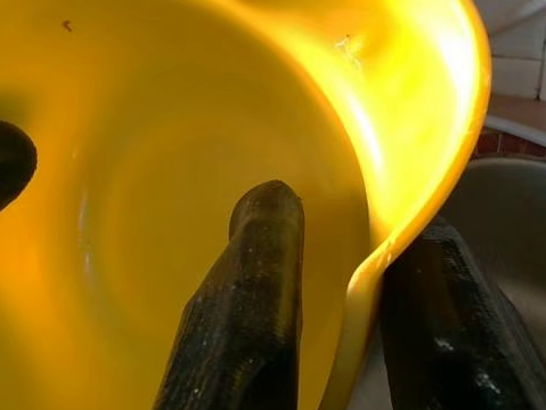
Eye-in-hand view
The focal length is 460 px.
Check whether the distance from the camera to point (83, 48) exceeds 0.06 metres. Answer yes or no.
=> Yes
Give me the direct distance from point (544, 55) to point (13, 69). Answer in a sentence.
=> It's about 0.402 metres.
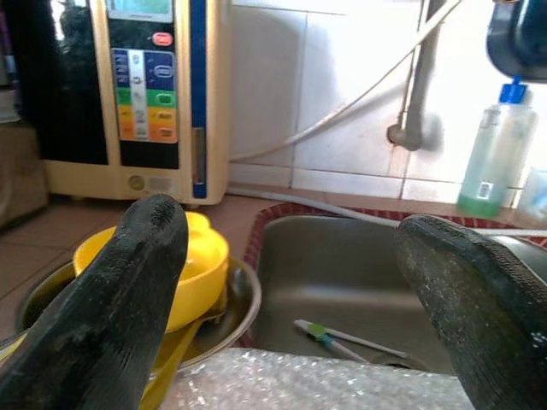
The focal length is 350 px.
Check whether the distance from the camera to point (457, 346) exceeds 0.1 metres. Answer yes or no.
=> No
Give me the direct distance from the metal bowl at (244, 298) to point (316, 230). Answer in a sentence.
=> It's about 0.272 metres.
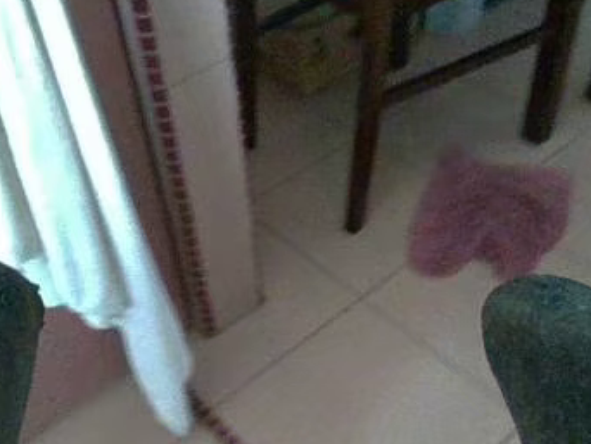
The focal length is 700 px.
Check whether the distance from the camera to point (225, 202) exceeds 0.45 metres. Answer yes or no.
=> Yes
Give me the direct distance from point (242, 327) to point (249, 355). Answer in a sentence.
=> It's about 0.054 metres.
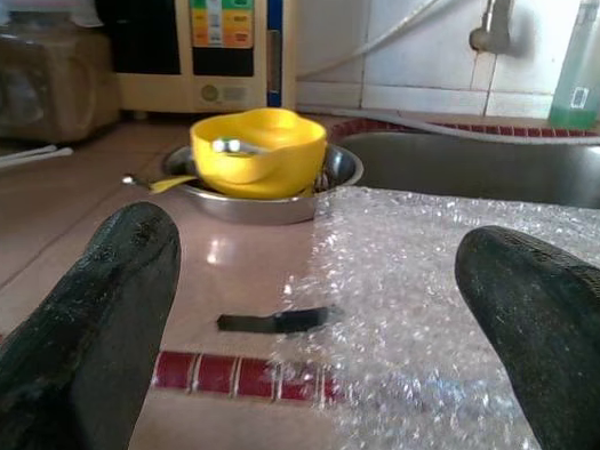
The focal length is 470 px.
Check whether the distance from the camera to point (87, 38) exceeds 0.2 metres. Answer yes or no.
=> Yes
Give me the direct distance from point (192, 75) to the yellow bowl at (256, 151). Answer in a sentence.
=> It's about 0.267 metres.
